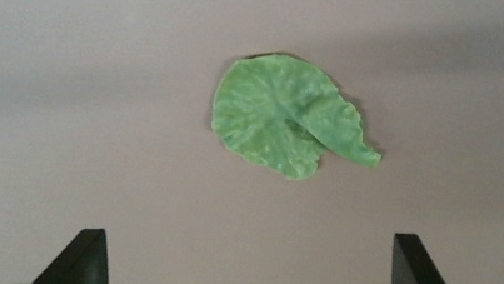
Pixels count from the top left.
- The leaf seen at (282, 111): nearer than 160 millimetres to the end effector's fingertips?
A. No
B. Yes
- A
